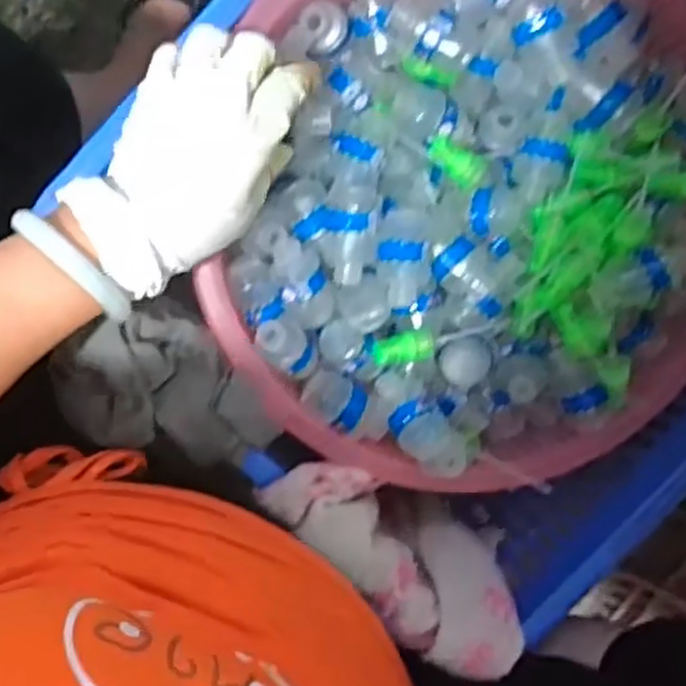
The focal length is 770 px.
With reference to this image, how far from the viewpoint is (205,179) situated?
37.5 cm

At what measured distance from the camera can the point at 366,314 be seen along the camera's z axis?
1.516ft

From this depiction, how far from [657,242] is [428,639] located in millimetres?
293

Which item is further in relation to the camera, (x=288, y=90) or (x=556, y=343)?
(x=556, y=343)

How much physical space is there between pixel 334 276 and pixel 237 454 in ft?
0.407

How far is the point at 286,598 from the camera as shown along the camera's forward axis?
381 millimetres

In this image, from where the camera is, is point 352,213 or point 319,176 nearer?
point 352,213

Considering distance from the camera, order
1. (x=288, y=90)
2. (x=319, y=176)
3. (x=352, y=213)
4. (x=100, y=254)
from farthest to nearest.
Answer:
(x=319, y=176) → (x=352, y=213) → (x=288, y=90) → (x=100, y=254)

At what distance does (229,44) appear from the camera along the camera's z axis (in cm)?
38.3

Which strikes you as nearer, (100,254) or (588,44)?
(100,254)

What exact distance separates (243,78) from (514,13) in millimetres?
189

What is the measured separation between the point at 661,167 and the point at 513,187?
0.298ft

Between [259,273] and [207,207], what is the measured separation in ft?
0.319

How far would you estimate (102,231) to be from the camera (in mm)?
346

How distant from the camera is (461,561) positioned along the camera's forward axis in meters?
0.544

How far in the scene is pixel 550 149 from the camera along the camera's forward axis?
19.29 inches

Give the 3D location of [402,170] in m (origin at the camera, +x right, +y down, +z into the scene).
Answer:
(0.034, -0.108, 0.479)

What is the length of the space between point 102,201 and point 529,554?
0.395 meters

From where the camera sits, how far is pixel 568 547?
561 mm

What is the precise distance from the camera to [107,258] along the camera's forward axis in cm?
34.9

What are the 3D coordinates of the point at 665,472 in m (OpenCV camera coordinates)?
(0.211, 0.085, 0.549)

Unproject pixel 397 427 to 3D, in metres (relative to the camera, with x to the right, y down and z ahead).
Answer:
(0.029, 0.048, 0.462)

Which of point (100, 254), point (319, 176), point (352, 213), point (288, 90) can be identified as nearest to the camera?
point (100, 254)
